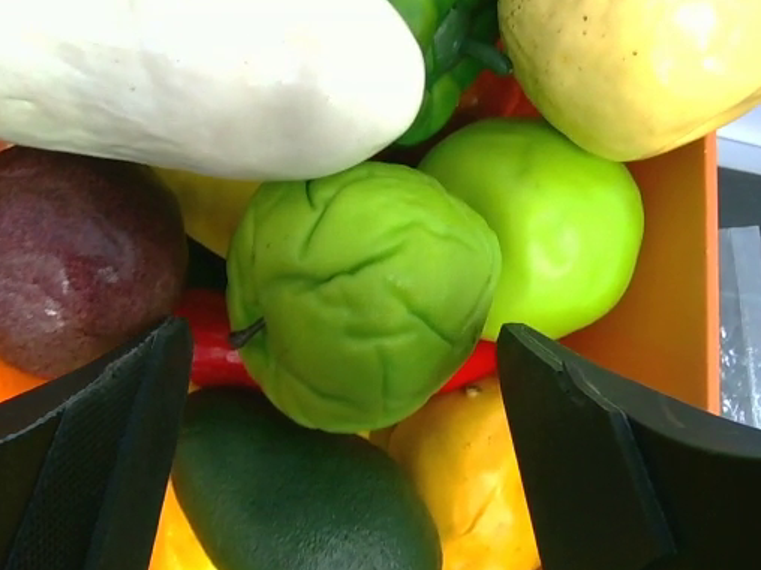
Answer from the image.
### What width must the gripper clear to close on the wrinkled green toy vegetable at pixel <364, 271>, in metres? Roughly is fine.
roughly 0.07 metres

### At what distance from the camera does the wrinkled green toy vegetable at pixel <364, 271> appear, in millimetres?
Close to 127 millimetres.

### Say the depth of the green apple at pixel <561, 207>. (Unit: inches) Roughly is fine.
That's 7 inches.

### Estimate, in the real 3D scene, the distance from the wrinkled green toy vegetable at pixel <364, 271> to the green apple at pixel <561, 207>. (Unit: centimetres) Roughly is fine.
Looks like 7 centimetres.

